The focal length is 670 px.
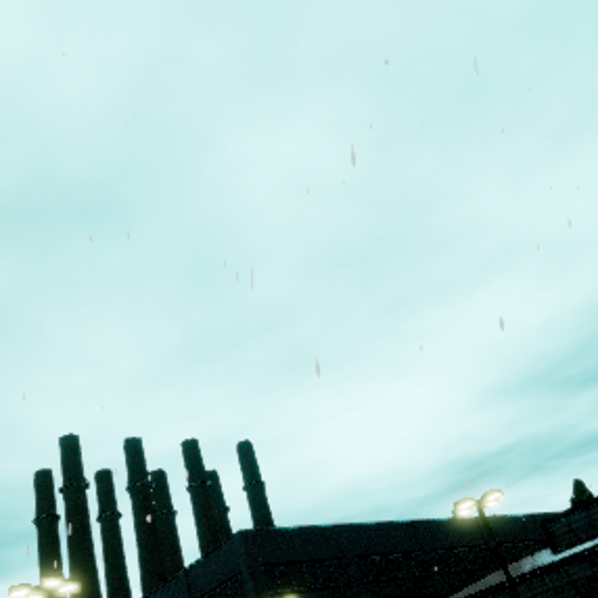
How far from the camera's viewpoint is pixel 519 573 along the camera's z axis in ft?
125

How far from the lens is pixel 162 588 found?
49.0 meters

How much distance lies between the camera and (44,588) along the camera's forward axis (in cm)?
2324

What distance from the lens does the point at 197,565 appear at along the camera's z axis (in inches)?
1800

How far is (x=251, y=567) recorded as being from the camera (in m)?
40.8

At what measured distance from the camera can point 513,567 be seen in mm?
45663

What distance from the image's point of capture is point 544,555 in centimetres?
4379
